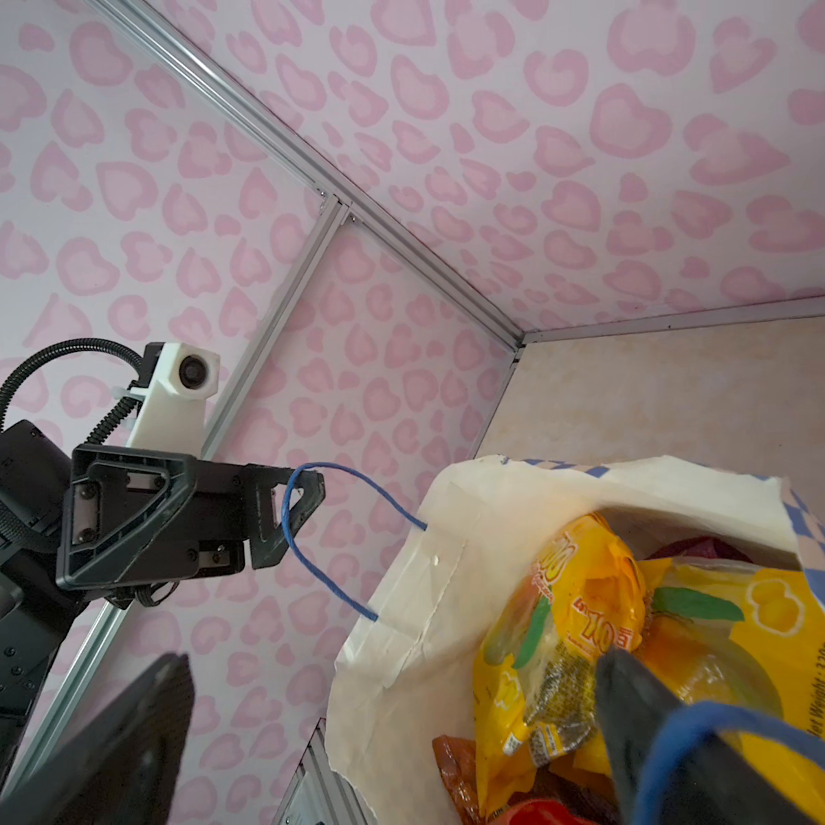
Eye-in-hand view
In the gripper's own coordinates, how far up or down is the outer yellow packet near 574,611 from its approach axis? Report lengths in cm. down: 13.6
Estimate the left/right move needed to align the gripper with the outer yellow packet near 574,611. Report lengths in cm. right: 11.4
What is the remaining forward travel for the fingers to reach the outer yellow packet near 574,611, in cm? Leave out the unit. 13.5
